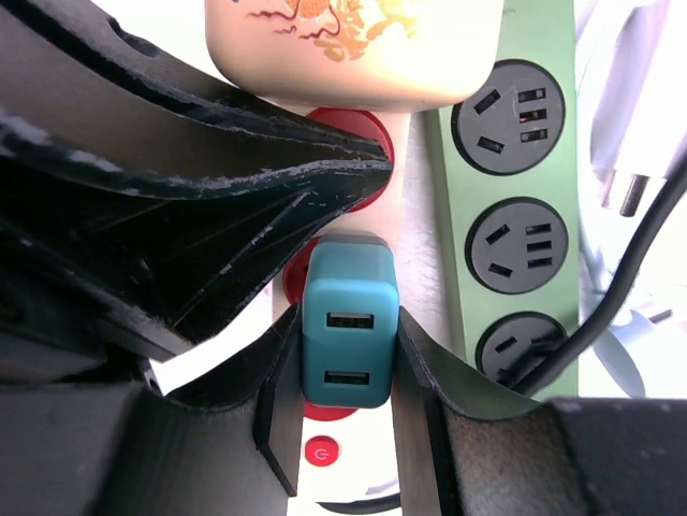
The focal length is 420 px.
> Split the photo with one vertical cut so the teal plug and the green power strip land in different parts: is the teal plug in the right or left part?
left
> When swapping the green power strip and the teal plug, which object travels toward the right of the frame: the teal plug or the green power strip?
the teal plug
